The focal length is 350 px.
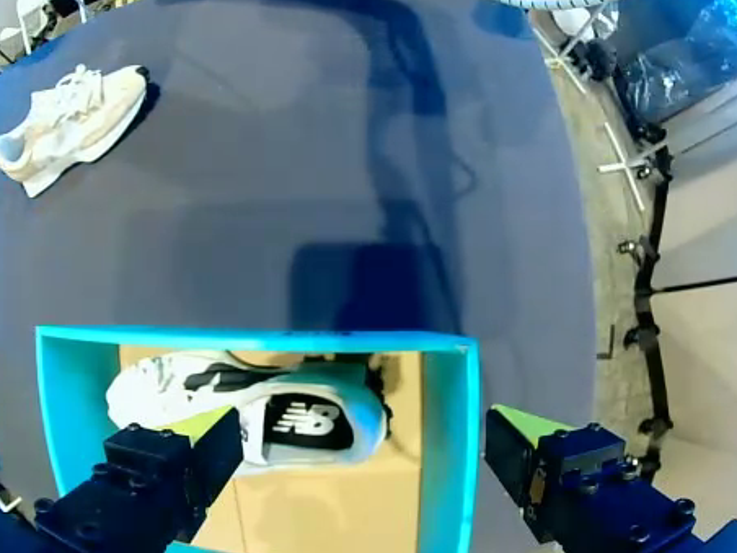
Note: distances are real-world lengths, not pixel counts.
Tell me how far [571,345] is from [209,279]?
0.435 metres

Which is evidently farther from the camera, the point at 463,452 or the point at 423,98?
the point at 423,98

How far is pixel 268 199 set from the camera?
1.211ft

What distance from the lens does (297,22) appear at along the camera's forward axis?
0.410 meters

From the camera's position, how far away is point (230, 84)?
0.388 m

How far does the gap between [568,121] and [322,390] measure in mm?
1662

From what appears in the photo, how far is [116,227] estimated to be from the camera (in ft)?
1.158

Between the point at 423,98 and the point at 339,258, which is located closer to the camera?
the point at 339,258

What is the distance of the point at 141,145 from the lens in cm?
36.9

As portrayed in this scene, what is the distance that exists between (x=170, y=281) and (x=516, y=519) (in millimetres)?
517

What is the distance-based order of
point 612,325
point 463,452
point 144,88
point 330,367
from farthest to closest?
point 612,325 → point 144,88 → point 330,367 → point 463,452

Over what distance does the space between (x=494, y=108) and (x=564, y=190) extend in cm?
14.5

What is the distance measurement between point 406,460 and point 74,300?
467mm

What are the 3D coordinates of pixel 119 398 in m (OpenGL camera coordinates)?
(-0.248, -0.121, -0.263)

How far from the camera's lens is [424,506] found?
0.312 metres

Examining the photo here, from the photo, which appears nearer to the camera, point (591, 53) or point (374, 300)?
point (374, 300)

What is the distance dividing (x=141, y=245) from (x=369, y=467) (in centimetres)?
37.0

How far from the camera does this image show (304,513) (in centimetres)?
31.9

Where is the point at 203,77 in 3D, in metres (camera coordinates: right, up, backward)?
(-0.233, 0.282, -0.388)

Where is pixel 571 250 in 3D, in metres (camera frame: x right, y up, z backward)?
(0.259, 0.034, -0.386)

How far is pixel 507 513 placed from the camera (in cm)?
33.3

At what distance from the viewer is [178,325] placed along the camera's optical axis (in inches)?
13.53

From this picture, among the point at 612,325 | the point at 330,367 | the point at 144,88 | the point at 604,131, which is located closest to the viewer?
the point at 330,367
